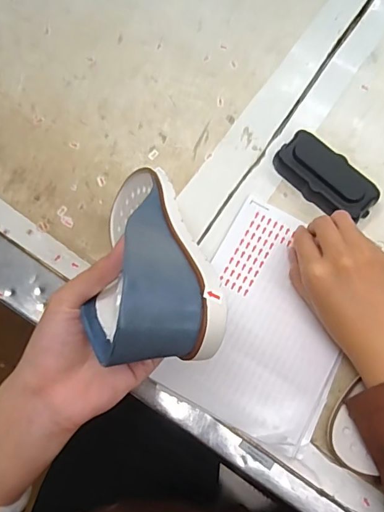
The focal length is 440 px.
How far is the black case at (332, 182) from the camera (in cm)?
45.1
